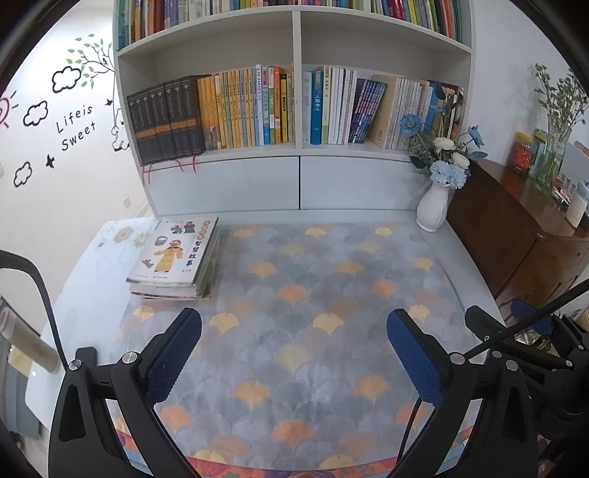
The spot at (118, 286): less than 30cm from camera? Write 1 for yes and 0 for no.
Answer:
0
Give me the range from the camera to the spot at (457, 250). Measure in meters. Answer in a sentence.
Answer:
The spot at (457, 250) lies at roughly 0.527m from the camera.
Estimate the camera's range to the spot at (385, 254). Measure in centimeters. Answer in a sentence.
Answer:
The spot at (385, 254) lies at roughly 51.7cm from the camera.
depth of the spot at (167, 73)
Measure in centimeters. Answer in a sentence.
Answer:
The spot at (167, 73) appears at a camera distance of 51.7cm.
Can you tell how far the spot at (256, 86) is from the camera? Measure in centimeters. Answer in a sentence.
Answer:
The spot at (256, 86) lies at roughly 46.5cm from the camera.
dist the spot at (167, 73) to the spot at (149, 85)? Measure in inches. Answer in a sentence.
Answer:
The straight-line distance between the spot at (167, 73) and the spot at (149, 85) is 3.2in.
